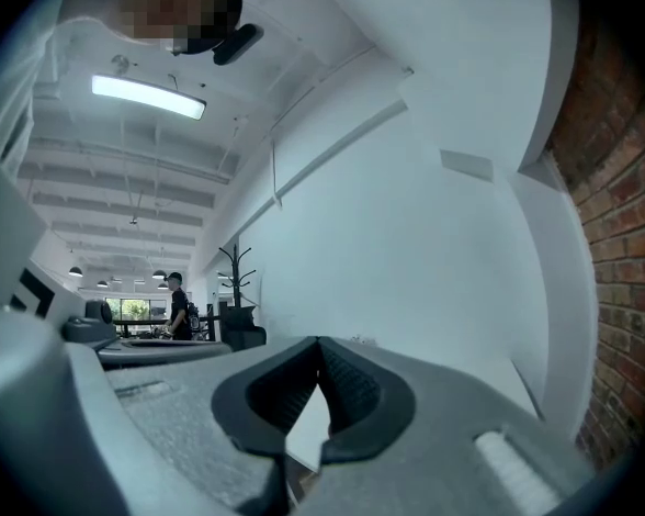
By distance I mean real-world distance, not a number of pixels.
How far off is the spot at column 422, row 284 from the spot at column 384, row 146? 844 mm
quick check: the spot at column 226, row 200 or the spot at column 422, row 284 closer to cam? the spot at column 422, row 284
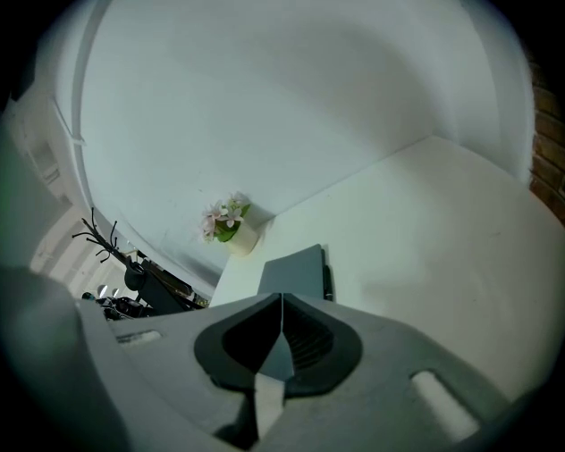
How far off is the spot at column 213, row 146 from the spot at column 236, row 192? 170 mm
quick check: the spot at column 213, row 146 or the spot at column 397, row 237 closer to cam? the spot at column 397, row 237
